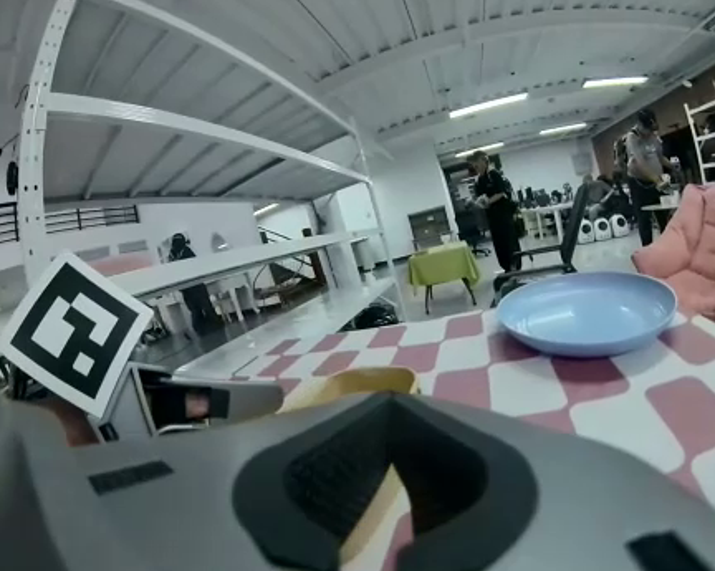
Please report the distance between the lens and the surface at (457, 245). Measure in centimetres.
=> Estimated at 238.3 cm.
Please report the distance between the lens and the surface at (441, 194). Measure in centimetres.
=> Estimated at 455.3 cm.
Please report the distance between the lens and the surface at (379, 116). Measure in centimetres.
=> Estimated at 356.5 cm.
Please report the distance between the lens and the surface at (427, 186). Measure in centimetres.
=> Estimated at 461.1 cm.
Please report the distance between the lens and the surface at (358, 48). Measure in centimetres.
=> Estimated at 197.3 cm.
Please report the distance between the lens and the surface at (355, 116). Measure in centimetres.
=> Estimated at 342.5 cm.
